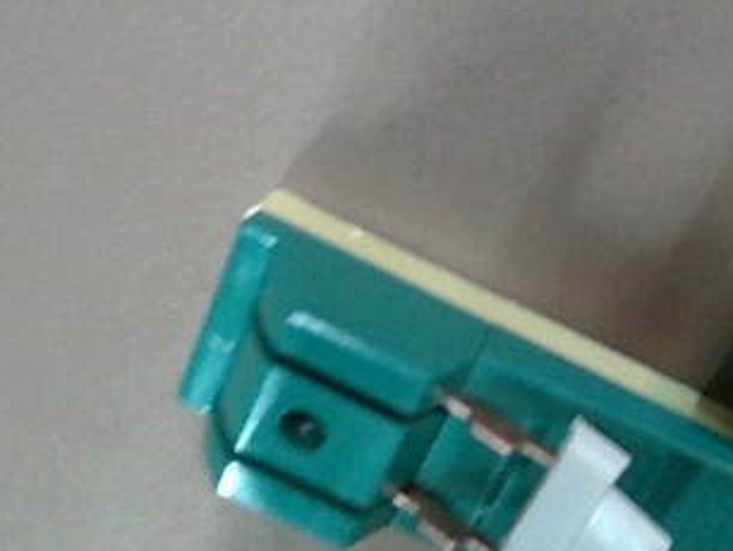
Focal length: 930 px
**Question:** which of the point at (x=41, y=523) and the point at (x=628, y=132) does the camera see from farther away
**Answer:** The point at (x=41, y=523).

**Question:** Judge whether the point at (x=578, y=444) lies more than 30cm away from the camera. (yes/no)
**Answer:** No.

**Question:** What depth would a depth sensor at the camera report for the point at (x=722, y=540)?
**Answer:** 17.0cm.

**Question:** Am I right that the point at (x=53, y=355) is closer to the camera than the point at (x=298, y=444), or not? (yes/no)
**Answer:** No.

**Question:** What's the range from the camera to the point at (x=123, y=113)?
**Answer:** 20.0cm.

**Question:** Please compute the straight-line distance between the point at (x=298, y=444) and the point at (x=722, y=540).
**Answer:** 8.2cm.

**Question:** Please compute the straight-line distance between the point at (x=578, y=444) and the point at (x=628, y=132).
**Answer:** 6.3cm.

